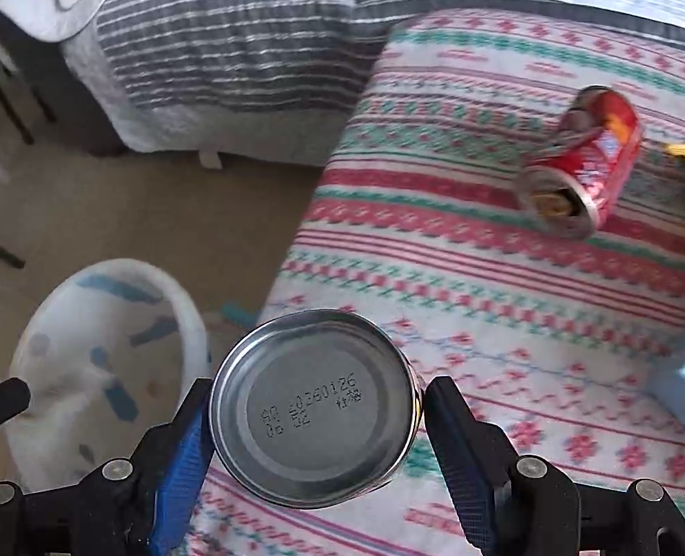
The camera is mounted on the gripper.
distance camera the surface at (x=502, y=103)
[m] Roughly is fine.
0.27 m, roughly.
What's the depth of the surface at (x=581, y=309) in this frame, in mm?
191 mm.
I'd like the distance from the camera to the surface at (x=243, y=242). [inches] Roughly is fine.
26 in, roughly.
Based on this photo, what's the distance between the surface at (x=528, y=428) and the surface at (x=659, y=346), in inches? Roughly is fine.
~3 in
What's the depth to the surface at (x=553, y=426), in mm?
168 mm from the camera.
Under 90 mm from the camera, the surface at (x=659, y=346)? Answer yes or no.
No
